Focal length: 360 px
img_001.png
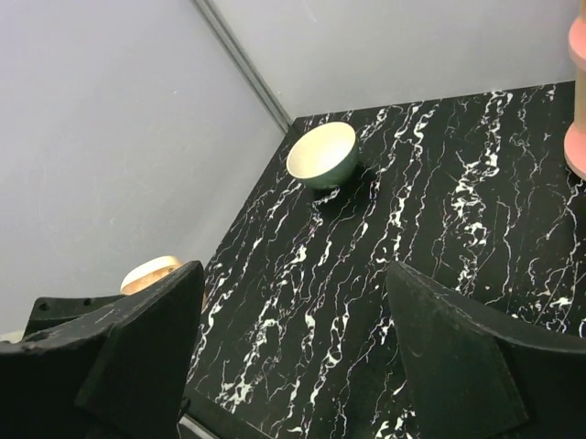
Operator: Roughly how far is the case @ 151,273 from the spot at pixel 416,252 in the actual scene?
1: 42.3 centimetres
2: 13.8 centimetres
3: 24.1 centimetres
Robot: 1
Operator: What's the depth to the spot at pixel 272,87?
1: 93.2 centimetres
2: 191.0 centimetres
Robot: 1
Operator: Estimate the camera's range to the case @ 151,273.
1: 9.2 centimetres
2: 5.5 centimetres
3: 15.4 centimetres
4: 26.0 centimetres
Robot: 4
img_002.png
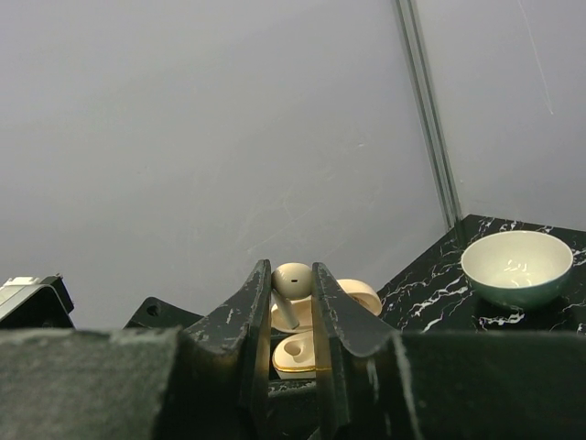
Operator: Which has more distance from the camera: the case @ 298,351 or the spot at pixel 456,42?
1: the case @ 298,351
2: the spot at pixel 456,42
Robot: 2
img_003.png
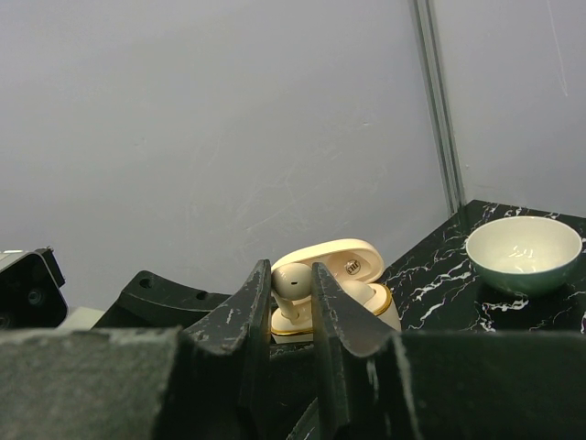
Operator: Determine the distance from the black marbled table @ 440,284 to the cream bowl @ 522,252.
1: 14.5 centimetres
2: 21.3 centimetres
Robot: 1
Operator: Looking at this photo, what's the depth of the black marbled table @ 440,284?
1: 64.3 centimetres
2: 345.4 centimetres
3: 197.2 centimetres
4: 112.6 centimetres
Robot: 1
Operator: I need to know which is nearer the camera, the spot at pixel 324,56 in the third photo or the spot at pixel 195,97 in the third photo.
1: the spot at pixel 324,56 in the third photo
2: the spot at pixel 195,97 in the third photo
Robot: 2
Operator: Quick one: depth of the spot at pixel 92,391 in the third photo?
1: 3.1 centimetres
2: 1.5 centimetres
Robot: 1
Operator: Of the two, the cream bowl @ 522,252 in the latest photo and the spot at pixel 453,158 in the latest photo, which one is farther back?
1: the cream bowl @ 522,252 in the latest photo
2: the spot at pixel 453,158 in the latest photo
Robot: 2
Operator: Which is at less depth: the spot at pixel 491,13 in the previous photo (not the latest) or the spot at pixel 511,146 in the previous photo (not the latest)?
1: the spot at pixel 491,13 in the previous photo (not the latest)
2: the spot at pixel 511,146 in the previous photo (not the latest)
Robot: 1
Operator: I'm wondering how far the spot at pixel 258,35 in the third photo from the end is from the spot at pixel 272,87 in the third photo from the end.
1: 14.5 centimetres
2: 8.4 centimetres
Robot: 1
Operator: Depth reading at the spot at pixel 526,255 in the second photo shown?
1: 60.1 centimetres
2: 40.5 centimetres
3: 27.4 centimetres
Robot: 1
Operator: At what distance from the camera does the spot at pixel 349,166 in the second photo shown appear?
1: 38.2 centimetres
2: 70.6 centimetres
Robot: 2
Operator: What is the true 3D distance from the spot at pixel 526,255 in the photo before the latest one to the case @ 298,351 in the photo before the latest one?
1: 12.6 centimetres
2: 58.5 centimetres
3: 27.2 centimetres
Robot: 2
